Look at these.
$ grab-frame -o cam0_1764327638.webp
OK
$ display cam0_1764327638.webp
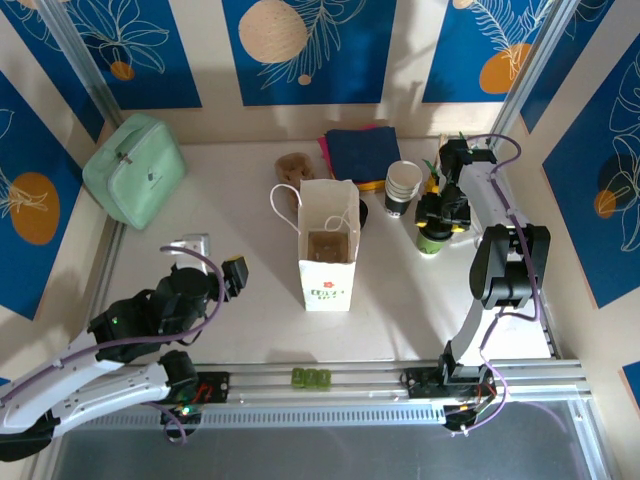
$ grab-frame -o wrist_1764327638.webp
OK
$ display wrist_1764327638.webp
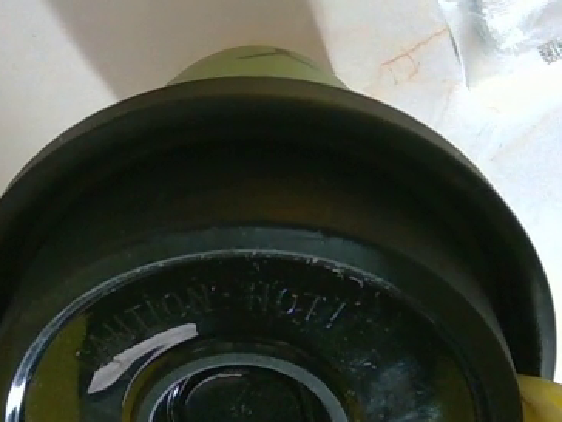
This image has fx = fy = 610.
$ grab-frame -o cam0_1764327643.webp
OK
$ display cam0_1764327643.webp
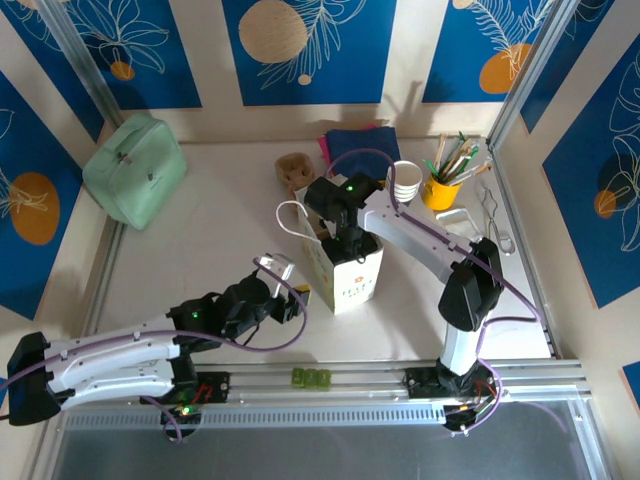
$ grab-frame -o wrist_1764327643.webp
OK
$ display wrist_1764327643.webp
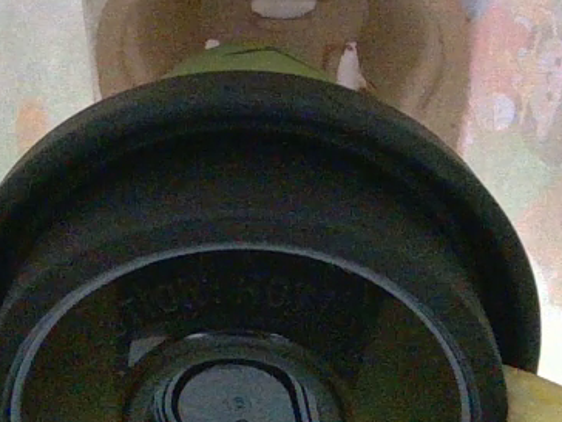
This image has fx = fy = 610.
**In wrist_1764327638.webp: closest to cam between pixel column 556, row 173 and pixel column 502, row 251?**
Pixel column 502, row 251 is closer to the camera.

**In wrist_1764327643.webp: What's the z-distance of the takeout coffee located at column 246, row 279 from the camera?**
Roughly 7.2 cm from the viewpoint.

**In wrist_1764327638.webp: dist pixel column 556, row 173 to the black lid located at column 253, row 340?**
Roughly 15.3 cm in a straight line.

